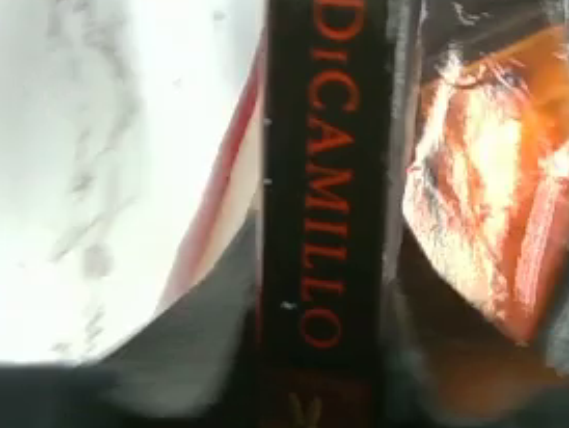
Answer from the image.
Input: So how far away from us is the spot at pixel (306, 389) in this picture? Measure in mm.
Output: 89 mm
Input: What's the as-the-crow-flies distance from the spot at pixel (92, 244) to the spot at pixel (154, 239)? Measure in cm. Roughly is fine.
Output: 3 cm
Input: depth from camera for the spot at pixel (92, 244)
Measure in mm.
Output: 311 mm
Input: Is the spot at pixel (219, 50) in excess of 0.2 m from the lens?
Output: yep
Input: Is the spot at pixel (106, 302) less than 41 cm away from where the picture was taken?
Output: yep
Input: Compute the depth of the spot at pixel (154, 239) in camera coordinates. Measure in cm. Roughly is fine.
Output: 34 cm
